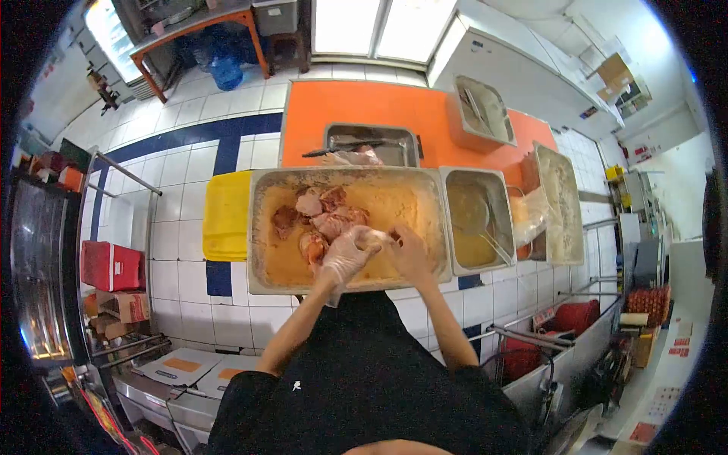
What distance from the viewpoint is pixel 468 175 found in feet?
2.426

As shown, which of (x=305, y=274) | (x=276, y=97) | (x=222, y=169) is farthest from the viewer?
(x=276, y=97)

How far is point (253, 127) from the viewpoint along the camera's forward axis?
157.7 centimetres

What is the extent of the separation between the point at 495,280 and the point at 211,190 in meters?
1.948

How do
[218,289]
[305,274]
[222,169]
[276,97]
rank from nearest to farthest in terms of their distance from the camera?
[305,274] < [218,289] < [222,169] < [276,97]

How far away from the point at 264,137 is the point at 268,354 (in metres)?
1.570

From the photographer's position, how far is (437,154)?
822 millimetres

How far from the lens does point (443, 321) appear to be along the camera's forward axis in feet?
1.385

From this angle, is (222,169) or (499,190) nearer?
(499,190)

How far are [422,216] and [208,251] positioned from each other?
0.860 meters

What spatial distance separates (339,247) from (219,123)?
1869 millimetres

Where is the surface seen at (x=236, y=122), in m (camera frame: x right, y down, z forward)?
(-1.067, -0.861, 1.580)

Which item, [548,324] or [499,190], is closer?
[499,190]

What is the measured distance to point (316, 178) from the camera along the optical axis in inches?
24.35

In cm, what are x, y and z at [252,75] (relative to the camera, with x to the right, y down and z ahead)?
(-97.8, -130.0, 153.8)

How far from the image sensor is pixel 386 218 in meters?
0.741

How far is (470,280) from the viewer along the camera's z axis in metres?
1.557

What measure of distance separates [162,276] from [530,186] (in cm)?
232.1

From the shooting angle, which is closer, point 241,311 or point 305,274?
point 305,274

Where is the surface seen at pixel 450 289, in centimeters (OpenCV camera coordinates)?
(62.7, 46.6, 160.0)

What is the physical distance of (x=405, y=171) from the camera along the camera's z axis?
644mm

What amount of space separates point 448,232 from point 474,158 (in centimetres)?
44.4

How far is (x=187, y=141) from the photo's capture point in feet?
4.615
